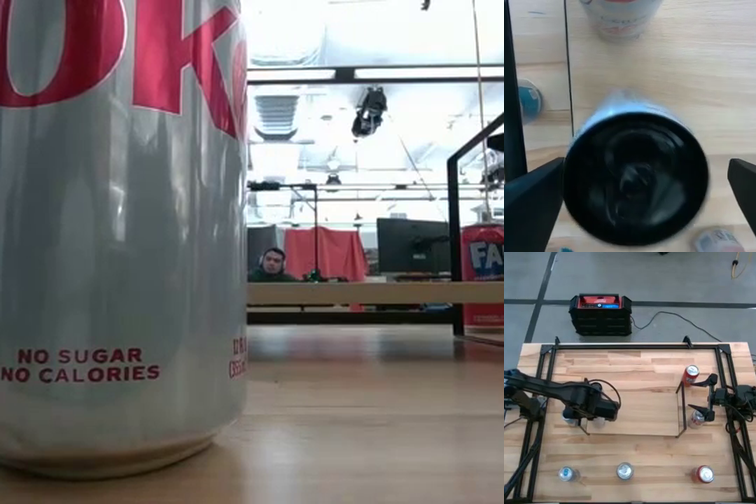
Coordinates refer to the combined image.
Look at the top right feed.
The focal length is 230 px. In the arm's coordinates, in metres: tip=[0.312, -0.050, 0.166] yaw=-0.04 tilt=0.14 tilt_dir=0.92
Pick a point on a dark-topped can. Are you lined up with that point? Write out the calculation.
Dark-topped can: at (637, 180)
Going straight down, the gripper lands at: (649, 167)
Error right in the image ~ -0.007 m
Error up in the image ~ 0.001 m
Image right, in the arm's axes = (cos(yaw), sin(yaw)) = (cos(-0.04), sin(-0.04)) = (0.999, -0.040)
Image up, in the arm's axes = (-sin(yaw), cos(yaw)) = (0.040, 0.999)
Move = error right * image right + error up * image up = -0.007 * (0.999, -0.040) + 0.001 * (0.040, 0.999) = (-0.007, 0.001) m
Goal = tip + move = (0.312, -0.050) + (-0.007, 0.001) = (0.305, -0.049) m
Distance to move = sqrt((-0.007)**2 + 0.001**2) = 0.007 m
Lined up (within 0.02 m)? 0.007 < 0.02, so yes
